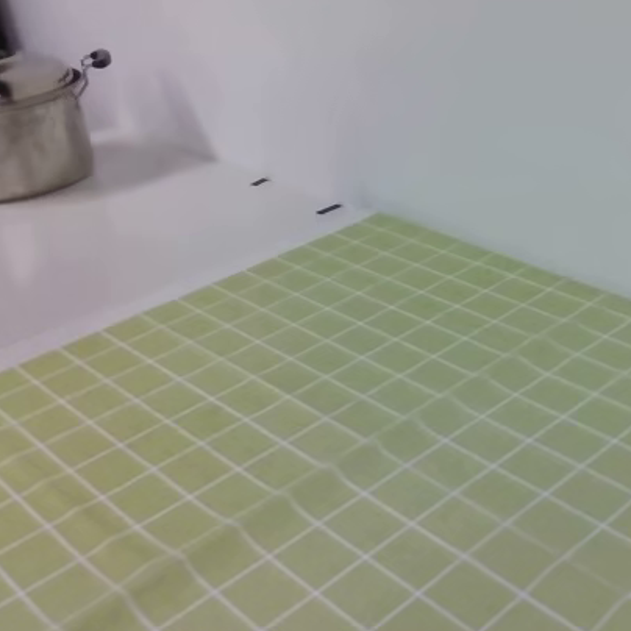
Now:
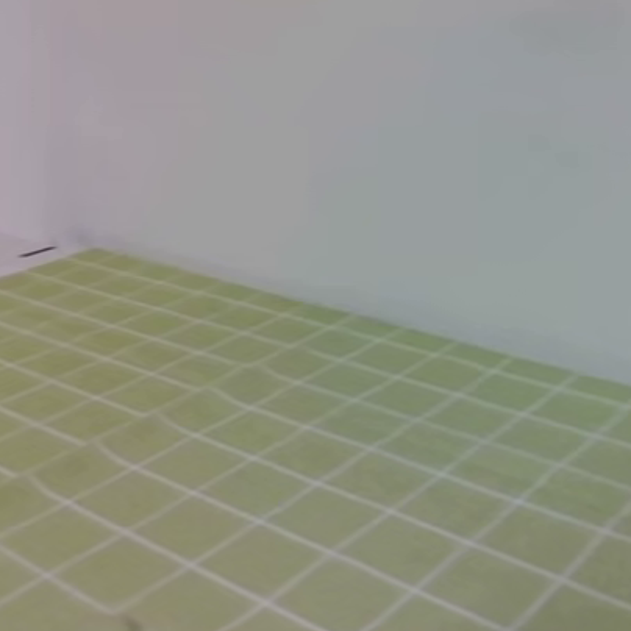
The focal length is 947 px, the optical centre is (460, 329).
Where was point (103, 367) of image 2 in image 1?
[429, 330]
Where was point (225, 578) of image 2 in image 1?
[569, 506]
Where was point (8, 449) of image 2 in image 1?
[388, 395]
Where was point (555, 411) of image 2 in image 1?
out of view
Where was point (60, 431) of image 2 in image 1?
[418, 384]
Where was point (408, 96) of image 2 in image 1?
out of view
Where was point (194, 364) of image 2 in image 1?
[494, 332]
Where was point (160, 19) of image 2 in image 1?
[463, 49]
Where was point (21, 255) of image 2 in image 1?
[317, 212]
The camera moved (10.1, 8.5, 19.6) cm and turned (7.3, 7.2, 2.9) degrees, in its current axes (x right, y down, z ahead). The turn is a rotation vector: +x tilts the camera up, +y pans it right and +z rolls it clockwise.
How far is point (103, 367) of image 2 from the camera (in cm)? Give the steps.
In image 1: (429, 330)
Lens distortion: small
With the camera's turn undone = (429, 330) rotated by (-7.3, -7.2, -2.9) degrees = (311, 457)
Disparity in x = 311 − 103 = 208 px
Pixels from centre = 311 − 460 = -149 px
Depth = (focal length × move right − pixels from centre × move ahead) / disparity = (947 × 10.1 − (-149) × 19.6) / 208 = (9564.7 − (-2920.4)) / 208 = 12485.1 / 208 = 60.0 cm
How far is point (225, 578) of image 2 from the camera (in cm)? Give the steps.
In image 1: (569, 506)
Lens distortion: small
With the camera's turn undone = (569, 506) rotated by (-7.3, -7.2, -2.9) degrees = (463, 630)
Disparity in x = 463 − 225 = 238 px
Pixels from centre = 463 − 460 = 3 px
Depth = (focal length × move right − pixels from centre × move ahead) / disparity = (947 × 10.1 − 3 × 19.6) / 238 = (9564.7 − 58.8) / 238 = 9505.9 / 238 = 39.9 cm
